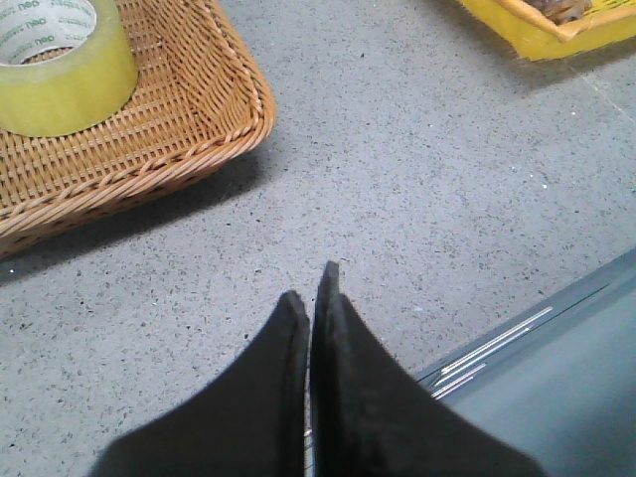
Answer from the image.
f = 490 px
The spot at <429, 425> has a depth from the camera of 0.06 metres.
Seen from the camera, the spot at <486, 326> lies at a depth of 0.29 metres.
From the look of it, the spot at <523, 323> is 0.30 metres from the camera.
The depth of the spot at <598, 135> is 0.38 metres.
